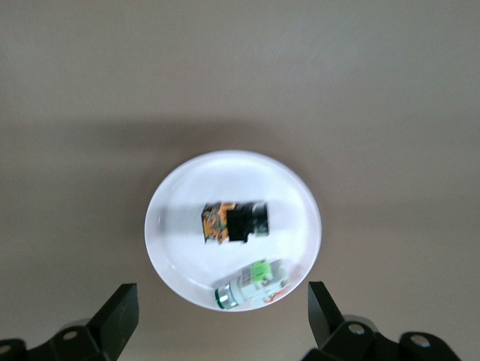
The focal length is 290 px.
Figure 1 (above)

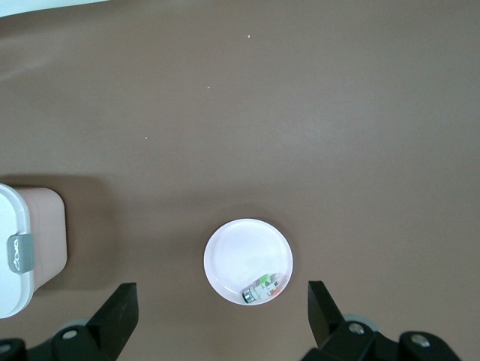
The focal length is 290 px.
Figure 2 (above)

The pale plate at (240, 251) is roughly 186 mm across.
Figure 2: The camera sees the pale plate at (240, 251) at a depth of 613 mm.
